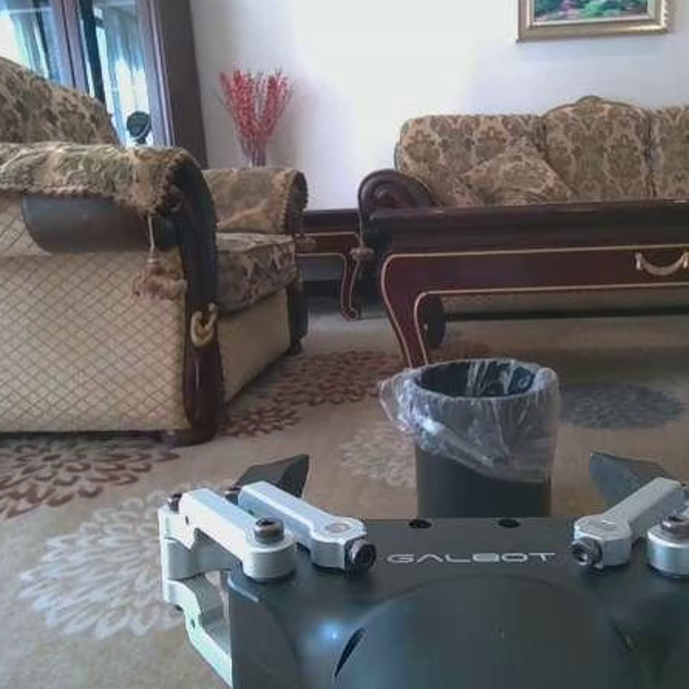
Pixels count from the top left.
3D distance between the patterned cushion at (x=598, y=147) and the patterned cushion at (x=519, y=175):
489 millimeters.
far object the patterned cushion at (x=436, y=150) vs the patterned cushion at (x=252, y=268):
The patterned cushion at (x=436, y=150).
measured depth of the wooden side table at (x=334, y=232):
2740 millimeters.
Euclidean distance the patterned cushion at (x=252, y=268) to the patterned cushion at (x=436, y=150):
1781 millimeters.
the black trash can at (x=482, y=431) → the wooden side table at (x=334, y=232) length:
2032 millimeters.
